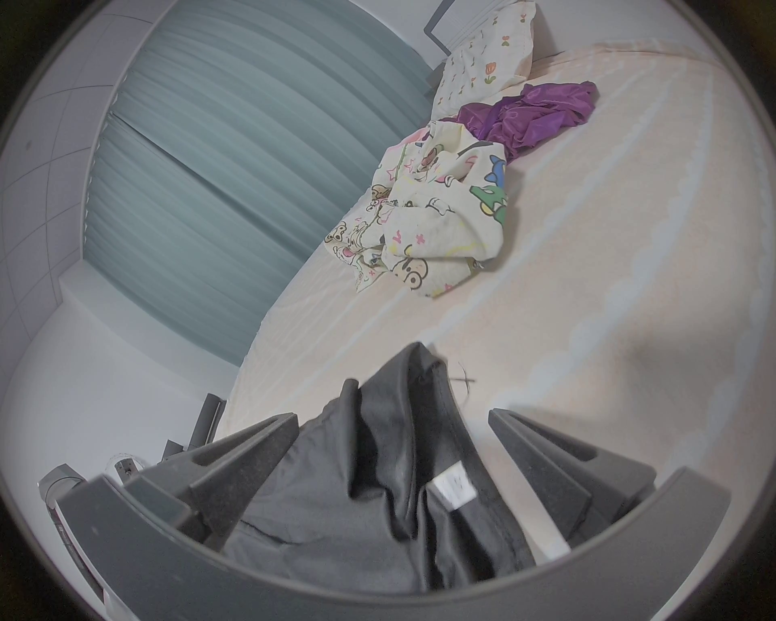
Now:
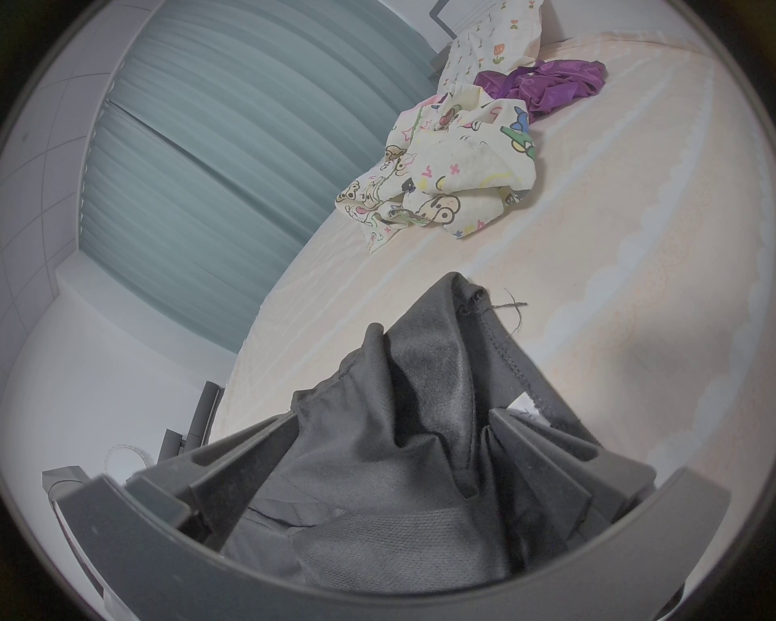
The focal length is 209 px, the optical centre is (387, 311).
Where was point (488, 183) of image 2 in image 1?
[451, 253]
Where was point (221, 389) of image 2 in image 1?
[222, 402]
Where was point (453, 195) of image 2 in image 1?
[422, 259]
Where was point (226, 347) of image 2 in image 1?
[227, 360]
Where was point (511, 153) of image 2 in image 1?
[479, 216]
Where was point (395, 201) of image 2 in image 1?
[376, 249]
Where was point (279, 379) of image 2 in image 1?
[275, 405]
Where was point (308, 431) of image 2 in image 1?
[298, 464]
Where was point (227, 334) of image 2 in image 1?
[229, 347]
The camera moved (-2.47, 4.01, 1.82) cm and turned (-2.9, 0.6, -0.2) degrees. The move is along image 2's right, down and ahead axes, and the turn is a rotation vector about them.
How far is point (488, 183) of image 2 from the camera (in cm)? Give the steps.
Match in image 1: (451, 253)
Lens distortion: too large to triangulate
Depth by eye ≈ 12.0 cm
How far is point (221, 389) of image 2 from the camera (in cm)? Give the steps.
Match in image 1: (222, 402)
Lens distortion: too large to triangulate
Depth by eye ≈ 174.5 cm
